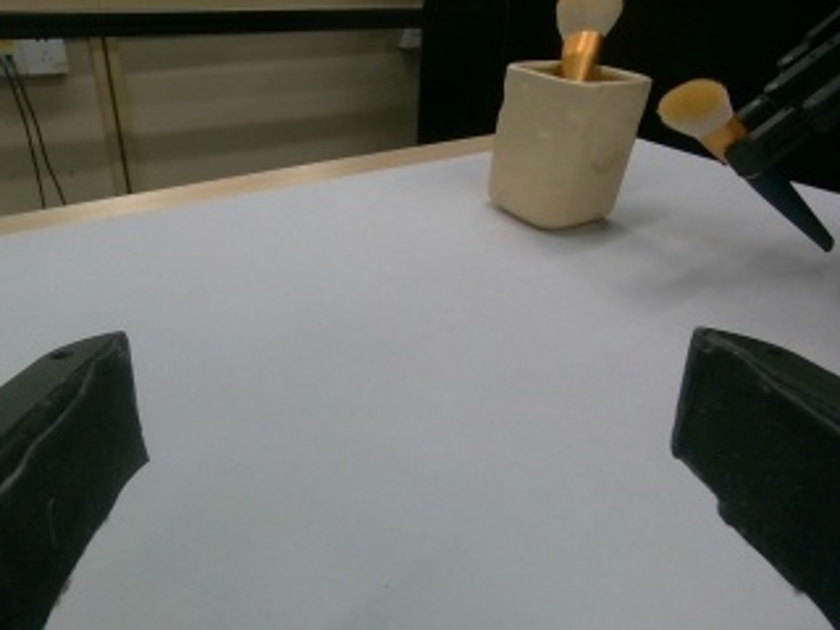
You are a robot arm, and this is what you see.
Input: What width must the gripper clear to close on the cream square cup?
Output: 9.7 centimeters
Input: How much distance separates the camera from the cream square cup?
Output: 38.5 centimeters
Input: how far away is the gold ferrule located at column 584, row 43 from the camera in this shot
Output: 39.7 centimeters
